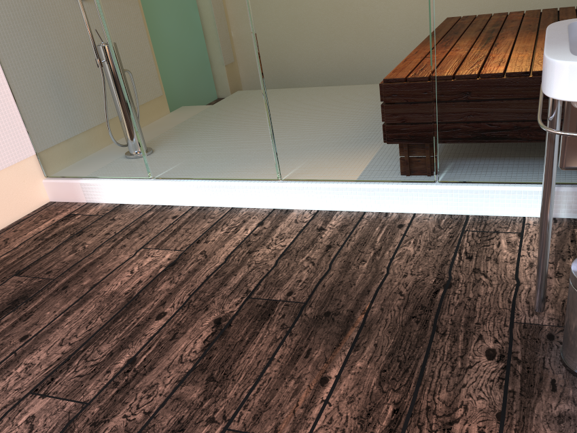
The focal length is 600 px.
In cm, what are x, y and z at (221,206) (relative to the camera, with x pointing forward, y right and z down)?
(285, -31, -4)

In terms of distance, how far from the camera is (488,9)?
2081mm

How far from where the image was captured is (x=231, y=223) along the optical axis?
2.65m

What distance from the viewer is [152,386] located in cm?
168

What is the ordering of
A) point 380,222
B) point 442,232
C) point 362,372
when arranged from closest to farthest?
point 362,372 < point 442,232 < point 380,222

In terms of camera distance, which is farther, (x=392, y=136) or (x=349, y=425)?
(x=392, y=136)

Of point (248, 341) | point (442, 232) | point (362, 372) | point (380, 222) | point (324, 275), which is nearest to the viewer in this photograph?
point (362, 372)

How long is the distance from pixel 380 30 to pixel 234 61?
24.3 inches

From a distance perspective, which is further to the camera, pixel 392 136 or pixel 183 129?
pixel 183 129

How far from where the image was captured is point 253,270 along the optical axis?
7.30 ft

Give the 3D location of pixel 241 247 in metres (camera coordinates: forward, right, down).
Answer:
(2.42, -0.19, 0.13)

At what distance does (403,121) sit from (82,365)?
1.46 m

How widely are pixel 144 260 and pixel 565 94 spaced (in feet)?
5.52

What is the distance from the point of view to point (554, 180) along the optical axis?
1.50 meters

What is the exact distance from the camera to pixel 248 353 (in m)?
1.76

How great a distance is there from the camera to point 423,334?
5.69 ft

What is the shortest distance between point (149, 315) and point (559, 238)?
1.47 m

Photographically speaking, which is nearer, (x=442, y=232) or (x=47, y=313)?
(x=47, y=313)

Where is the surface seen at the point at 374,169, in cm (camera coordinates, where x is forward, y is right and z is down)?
(250, 36, -19)

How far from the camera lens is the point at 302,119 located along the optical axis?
251 cm

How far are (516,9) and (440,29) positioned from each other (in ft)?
0.85

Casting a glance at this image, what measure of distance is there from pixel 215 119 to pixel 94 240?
2.48ft

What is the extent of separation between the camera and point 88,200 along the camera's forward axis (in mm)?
3145
